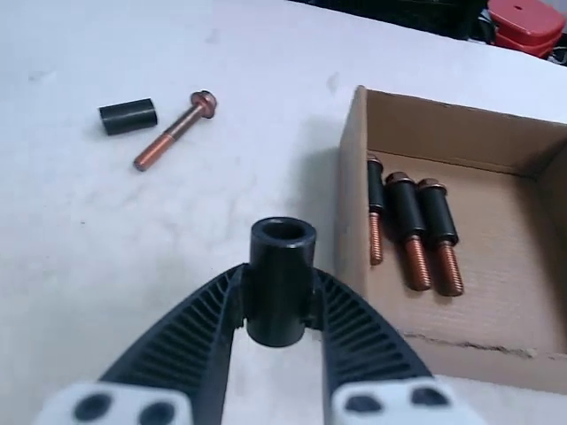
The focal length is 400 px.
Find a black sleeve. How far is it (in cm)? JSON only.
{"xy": [281, 282], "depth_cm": 12.0}
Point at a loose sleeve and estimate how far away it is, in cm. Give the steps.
Position in the image: (128, 116)
Endpoints: (125, 103), (131, 131)
Apparent size = sqrt((131 - 125)**2 + (131 - 103)**2) = 29 px
True size ~ 1.9 cm
Depth = focal length * true size / apparent size = 400 * 1.9 / 29 = 26.2 cm
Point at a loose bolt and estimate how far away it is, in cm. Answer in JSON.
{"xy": [173, 130], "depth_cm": 27.0}
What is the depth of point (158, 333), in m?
0.10
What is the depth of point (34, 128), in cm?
26.4
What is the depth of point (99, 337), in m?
0.19
